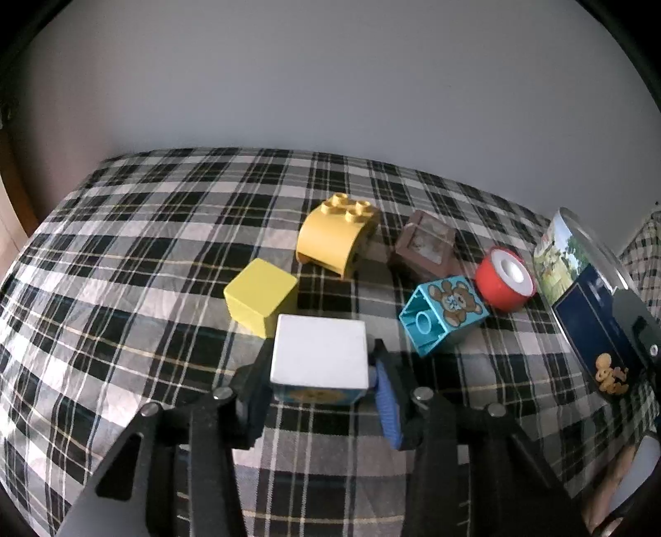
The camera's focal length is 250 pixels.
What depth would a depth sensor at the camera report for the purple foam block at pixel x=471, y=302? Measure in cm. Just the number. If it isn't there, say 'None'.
None
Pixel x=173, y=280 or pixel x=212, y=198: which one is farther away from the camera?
pixel x=212, y=198
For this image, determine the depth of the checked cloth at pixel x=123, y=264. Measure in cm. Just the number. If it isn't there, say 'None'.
15.0
